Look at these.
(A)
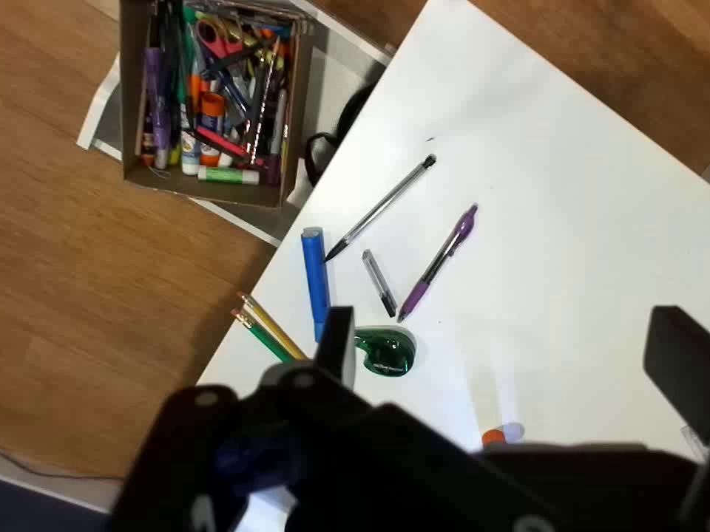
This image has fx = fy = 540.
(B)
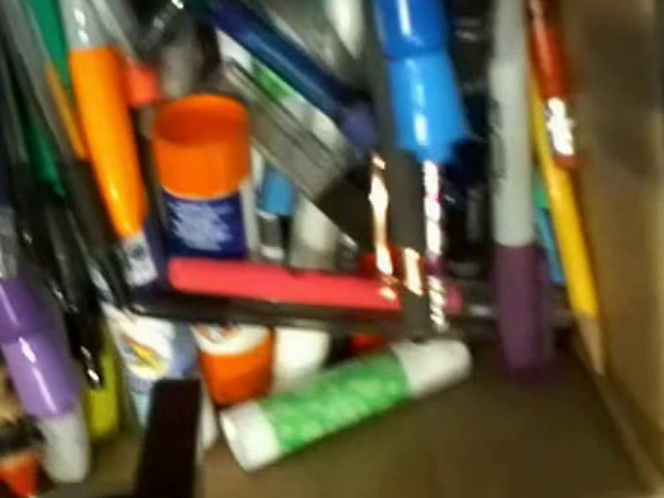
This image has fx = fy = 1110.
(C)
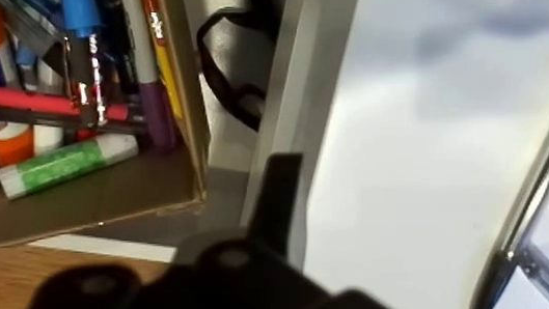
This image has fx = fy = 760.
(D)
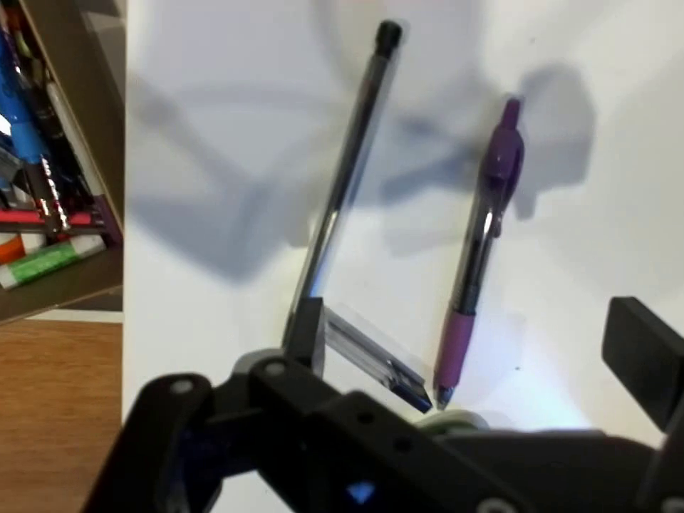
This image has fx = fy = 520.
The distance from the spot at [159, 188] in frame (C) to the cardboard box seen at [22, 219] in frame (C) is eight centimetres.
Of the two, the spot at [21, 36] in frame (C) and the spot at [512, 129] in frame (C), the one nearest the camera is the spot at [512, 129] in frame (C).
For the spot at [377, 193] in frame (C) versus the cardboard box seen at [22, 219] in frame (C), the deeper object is the cardboard box seen at [22, 219] in frame (C).
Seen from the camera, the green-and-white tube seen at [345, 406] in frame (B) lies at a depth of thirty-four centimetres.
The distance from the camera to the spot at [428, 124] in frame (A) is forty-seven centimetres.
